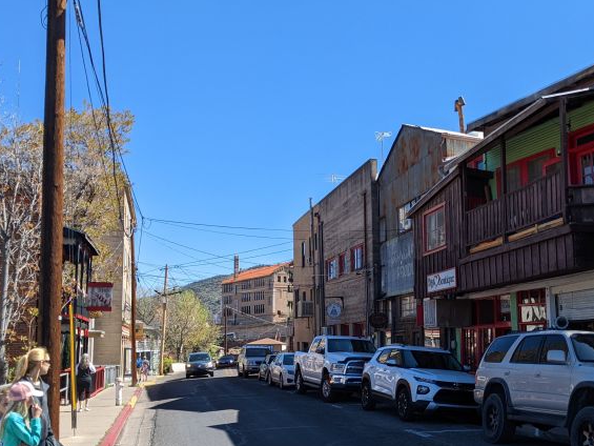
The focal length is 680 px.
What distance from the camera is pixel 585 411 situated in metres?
8.53

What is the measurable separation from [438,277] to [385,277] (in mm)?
8660

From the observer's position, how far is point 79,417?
16853 mm

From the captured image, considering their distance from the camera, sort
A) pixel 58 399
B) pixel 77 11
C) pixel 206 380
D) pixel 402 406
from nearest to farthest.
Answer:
pixel 58 399
pixel 77 11
pixel 402 406
pixel 206 380

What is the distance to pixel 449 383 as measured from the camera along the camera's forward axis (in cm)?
1367

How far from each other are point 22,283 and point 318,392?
1024 centimetres

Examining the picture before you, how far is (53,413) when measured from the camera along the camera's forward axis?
846cm

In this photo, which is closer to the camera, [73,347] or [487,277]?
[73,347]

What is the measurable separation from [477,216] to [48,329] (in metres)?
11.5

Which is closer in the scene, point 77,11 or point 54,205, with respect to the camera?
point 54,205

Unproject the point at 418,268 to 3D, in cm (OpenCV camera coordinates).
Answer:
(394, 148, 2159)

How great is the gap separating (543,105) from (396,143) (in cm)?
1367

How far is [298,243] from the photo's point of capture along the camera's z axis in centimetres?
4191

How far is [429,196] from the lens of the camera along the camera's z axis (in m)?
20.8

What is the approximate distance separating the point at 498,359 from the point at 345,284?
21.0 m

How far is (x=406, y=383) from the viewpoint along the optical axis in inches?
554

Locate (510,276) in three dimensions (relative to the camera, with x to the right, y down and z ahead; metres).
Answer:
(4.87, 1.21, 15.13)

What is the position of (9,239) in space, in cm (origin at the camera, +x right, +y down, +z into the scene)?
(-665, 40, 1612)

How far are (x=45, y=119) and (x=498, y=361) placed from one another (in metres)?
7.99

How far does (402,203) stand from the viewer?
26848 millimetres

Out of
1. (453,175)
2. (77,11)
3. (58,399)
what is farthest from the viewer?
(453,175)

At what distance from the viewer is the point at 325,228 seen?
36.2 metres

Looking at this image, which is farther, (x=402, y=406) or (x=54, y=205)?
(x=402, y=406)
